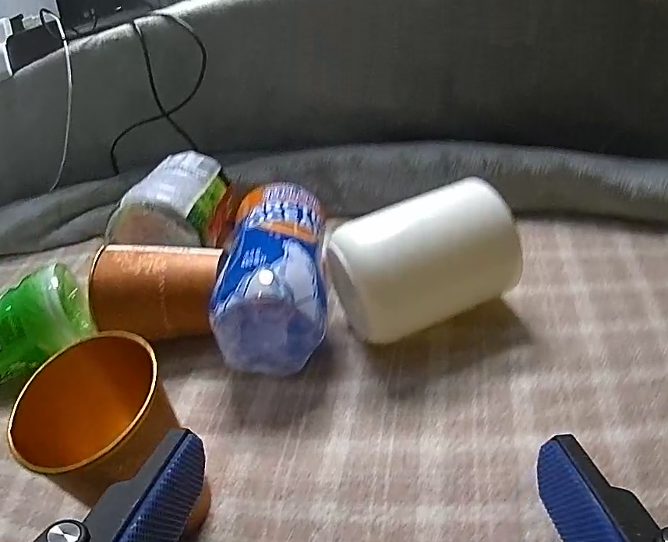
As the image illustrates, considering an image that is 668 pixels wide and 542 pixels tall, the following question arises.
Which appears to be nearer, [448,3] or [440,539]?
[440,539]

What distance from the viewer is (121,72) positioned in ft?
1.334

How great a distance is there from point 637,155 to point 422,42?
0.218 metres

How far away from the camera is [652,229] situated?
1.083 ft

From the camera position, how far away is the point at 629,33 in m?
0.306

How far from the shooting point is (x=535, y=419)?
22.3 cm

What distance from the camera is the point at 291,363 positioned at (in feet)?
0.872

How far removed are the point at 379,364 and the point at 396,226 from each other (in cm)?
8.0

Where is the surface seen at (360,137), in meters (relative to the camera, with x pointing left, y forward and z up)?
(-0.022, 0.413, 0.118)

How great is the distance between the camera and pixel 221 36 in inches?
14.83

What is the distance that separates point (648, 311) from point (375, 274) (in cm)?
18.6

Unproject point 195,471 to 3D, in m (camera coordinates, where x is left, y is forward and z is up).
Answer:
(0.034, 0.106, -0.048)

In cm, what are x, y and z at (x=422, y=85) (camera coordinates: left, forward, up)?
(-7.2, 37.6, 15.6)

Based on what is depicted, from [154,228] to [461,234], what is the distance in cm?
20.8

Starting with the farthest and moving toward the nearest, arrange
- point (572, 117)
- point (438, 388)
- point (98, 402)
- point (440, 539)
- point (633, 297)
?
1. point (572, 117)
2. point (633, 297)
3. point (438, 388)
4. point (98, 402)
5. point (440, 539)

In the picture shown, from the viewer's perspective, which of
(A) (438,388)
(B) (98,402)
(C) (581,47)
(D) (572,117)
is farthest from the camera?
(D) (572,117)

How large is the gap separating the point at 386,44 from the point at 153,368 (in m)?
0.311

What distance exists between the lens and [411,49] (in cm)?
36.0

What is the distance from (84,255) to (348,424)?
344 mm

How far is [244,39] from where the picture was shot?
376 mm

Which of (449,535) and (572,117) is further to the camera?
(572,117)

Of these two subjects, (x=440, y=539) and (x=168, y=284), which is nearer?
(x=440, y=539)

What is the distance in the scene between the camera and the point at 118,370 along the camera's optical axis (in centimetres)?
19.9
